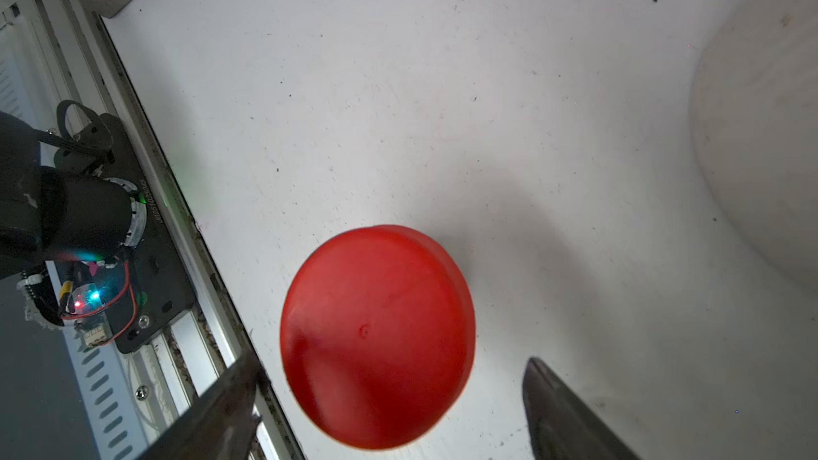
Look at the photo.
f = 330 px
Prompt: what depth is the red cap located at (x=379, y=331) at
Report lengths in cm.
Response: About 10.4 cm from the camera.

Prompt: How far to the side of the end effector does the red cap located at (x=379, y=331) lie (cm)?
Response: For the red cap located at (x=379, y=331): 0.3 cm to the left.

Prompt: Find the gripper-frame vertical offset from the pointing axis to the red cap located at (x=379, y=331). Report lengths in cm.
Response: Estimate: 0.4 cm up.

